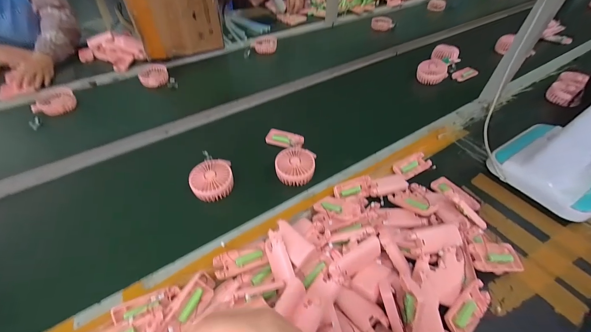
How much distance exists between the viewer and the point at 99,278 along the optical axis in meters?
0.597

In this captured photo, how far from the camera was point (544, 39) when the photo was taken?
101.2cm

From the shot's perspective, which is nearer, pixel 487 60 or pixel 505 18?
pixel 487 60

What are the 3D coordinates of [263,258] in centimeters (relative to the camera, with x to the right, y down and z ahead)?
(-5.6, 16.4, 44.7)

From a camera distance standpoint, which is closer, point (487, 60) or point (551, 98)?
point (551, 98)

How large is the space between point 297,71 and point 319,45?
185 mm

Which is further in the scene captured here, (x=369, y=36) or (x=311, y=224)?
(x=369, y=36)

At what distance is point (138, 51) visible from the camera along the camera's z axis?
92.8cm

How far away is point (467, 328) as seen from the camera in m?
0.378

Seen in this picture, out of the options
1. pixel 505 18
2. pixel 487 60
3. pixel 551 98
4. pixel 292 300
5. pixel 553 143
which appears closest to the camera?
pixel 292 300

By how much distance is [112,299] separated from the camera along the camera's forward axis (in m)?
0.414

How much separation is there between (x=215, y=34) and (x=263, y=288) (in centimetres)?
90.4

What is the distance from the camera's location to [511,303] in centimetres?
40.8

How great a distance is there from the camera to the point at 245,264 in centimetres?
43.8

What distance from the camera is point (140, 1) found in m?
0.748

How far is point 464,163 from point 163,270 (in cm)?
68.1

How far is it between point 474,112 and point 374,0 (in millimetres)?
887

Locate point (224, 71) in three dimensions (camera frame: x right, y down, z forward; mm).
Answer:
(-270, -363, 966)

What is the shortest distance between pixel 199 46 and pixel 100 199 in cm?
62.5

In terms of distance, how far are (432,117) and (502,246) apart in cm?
55.0

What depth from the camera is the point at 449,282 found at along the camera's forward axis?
0.399 metres

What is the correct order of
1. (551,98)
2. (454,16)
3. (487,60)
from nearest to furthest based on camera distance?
(551,98) → (487,60) → (454,16)

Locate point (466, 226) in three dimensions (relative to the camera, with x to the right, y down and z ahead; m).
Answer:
(0.310, 0.110, 0.458)
